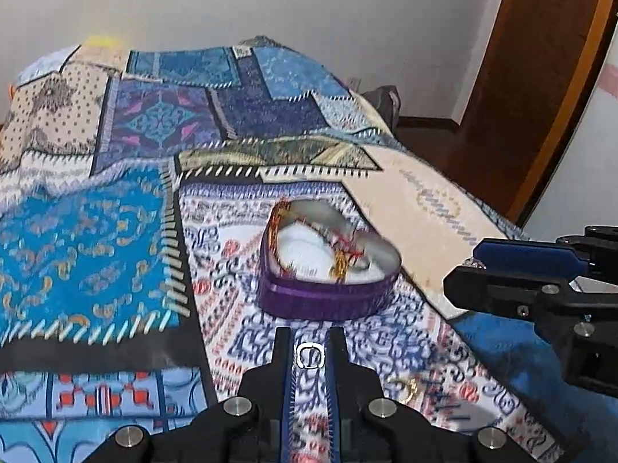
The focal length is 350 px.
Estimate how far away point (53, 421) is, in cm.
13.0
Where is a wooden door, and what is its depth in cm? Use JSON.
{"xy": [542, 52], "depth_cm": 135.7}
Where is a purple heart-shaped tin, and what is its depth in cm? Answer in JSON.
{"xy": [321, 302], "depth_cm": 21.3}
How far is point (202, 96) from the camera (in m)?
0.591
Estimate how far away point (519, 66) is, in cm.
152.4
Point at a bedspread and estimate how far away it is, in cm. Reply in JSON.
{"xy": [82, 247], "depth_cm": 23.8}
